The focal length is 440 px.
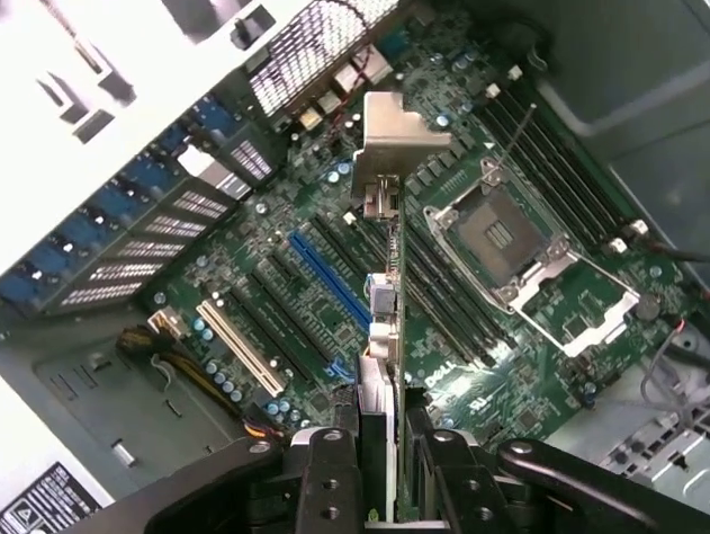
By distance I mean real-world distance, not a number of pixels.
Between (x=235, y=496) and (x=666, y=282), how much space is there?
0.36 metres

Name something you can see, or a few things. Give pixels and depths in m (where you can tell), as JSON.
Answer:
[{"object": "motherboard", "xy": [277, 212], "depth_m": 0.323}, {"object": "gpu", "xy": [385, 279]}]

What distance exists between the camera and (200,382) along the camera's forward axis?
1.021 ft

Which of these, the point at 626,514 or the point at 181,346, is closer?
the point at 626,514

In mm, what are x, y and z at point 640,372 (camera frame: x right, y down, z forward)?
(219, 81, 335)

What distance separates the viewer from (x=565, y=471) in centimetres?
9.2

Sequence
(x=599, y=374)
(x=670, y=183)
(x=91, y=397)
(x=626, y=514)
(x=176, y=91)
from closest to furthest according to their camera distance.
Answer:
1. (x=626, y=514)
2. (x=176, y=91)
3. (x=91, y=397)
4. (x=670, y=183)
5. (x=599, y=374)

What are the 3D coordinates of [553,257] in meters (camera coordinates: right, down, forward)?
(0.144, -0.007, 0.321)

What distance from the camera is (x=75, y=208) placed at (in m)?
0.17

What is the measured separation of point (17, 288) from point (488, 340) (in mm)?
286

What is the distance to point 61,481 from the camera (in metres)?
0.18

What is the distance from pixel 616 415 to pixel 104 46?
0.49 meters

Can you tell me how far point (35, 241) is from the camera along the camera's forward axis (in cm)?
17.5

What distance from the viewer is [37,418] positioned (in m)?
0.18

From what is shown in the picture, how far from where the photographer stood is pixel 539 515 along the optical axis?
0.10m

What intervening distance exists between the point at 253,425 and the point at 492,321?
0.600 feet

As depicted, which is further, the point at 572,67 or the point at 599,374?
the point at 599,374

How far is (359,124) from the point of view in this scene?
32.0 centimetres
